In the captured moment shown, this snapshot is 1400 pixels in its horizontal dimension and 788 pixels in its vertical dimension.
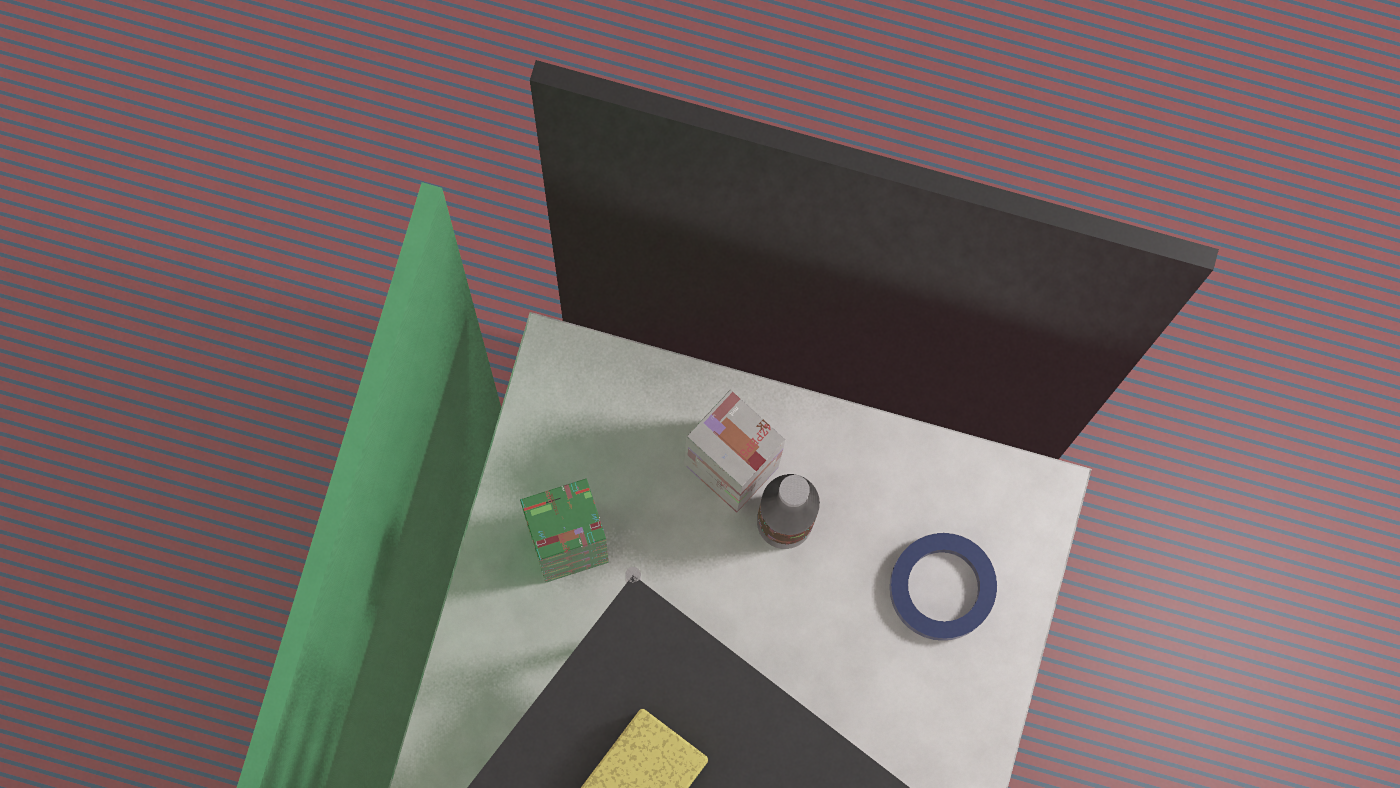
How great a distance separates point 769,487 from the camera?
3.271m

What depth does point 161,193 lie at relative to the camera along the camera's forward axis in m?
4.335

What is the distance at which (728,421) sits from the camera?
3.240m

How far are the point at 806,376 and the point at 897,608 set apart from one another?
623 mm

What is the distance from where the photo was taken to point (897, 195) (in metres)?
2.965

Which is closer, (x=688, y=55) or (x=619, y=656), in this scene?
(x=619, y=656)

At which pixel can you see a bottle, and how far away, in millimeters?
[787, 511], 3233 millimeters

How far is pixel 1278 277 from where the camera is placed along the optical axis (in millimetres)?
4339

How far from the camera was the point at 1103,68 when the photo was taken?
4.386 meters

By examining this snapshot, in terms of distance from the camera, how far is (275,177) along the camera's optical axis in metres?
4.342

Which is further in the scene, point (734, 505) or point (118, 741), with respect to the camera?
point (118, 741)

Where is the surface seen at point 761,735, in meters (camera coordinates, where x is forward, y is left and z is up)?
(2.817, -0.054, -0.300)

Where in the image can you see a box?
(565,530)

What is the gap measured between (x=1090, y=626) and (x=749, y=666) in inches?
59.18

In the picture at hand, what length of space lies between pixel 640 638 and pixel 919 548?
62.8 centimetres

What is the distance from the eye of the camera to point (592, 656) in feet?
9.275

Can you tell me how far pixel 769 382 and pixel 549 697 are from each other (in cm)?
71.1

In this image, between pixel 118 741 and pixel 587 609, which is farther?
pixel 118 741

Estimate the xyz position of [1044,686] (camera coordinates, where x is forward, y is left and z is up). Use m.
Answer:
(4.238, -0.455, -0.387)
